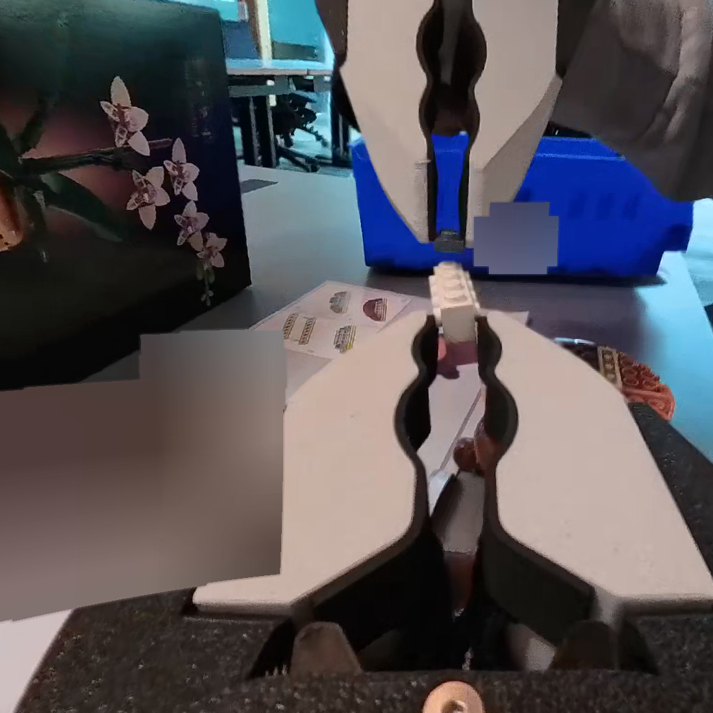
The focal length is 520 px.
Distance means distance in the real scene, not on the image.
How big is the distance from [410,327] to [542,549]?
0.062 metres

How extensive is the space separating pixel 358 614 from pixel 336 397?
0.040 m

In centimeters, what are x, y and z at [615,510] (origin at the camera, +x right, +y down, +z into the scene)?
(3.7, 2.2, 6.9)

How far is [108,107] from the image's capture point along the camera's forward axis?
0.303 meters

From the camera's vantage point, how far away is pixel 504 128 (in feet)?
0.470

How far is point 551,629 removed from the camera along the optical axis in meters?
0.068

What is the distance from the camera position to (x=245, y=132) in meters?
3.357

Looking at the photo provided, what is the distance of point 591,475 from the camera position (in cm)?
7.5

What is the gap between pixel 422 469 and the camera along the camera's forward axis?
0.267 ft

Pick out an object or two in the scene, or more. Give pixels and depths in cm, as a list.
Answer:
- dark set box [34, 168]: 27.8 cm
- white studded brick [455, 300]: 12.6 cm

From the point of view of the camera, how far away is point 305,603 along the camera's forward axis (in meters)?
0.066

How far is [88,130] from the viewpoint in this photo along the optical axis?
297 mm

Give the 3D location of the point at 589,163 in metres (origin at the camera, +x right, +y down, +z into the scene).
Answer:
(0.190, -0.155, 0.391)
